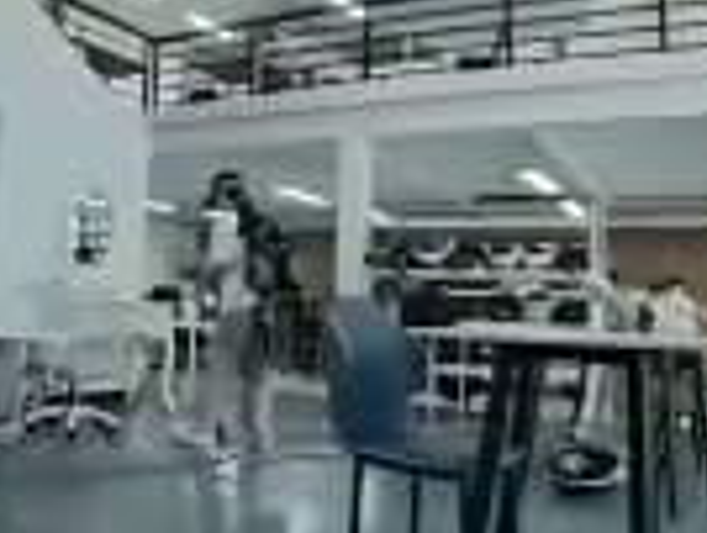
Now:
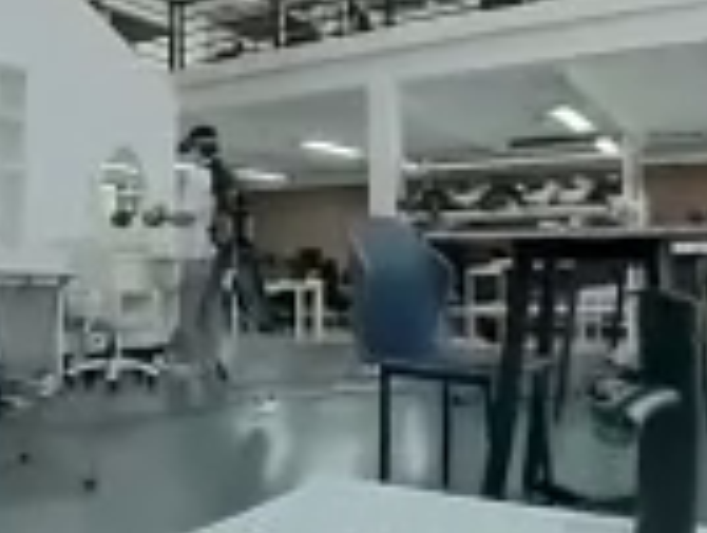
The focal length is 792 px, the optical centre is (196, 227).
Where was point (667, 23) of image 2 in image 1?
[641, 95]
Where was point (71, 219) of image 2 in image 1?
[37, 260]
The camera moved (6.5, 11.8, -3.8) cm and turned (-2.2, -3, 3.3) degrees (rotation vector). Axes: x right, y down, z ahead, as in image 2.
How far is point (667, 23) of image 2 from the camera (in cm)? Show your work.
Match in image 1: (641, 95)
Lens distortion: too large to triangulate
Depth by eye ≈ 527.9 cm
